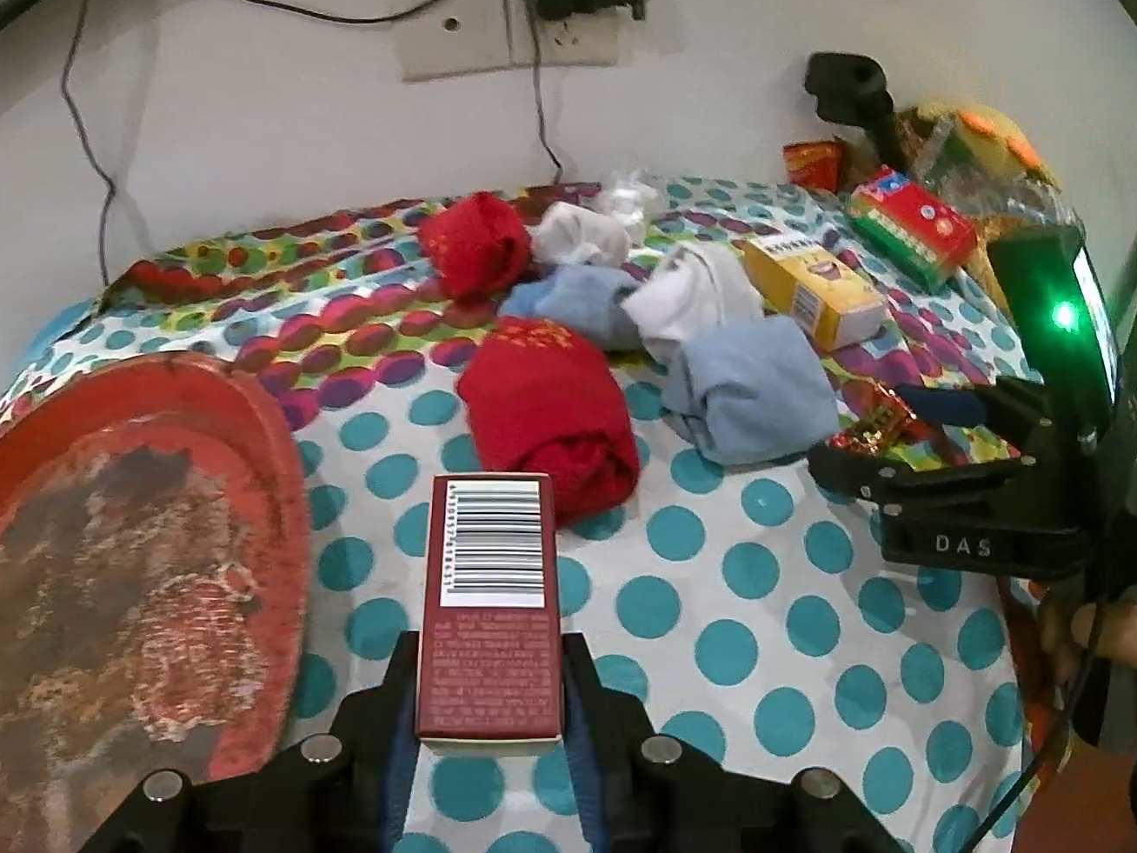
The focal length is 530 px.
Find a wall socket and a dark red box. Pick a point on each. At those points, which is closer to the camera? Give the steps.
Wall socket: pixel (491, 43), depth ≈ 28.8 cm
Dark red box: pixel (491, 619), depth ≈ 10.7 cm
Compare the depths: 10.7 < 28.8
Closer: dark red box
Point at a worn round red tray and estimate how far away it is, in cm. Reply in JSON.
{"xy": [100, 608], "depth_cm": 20.3}
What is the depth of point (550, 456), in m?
0.17
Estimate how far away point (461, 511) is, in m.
0.12
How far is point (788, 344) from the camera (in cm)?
20.4
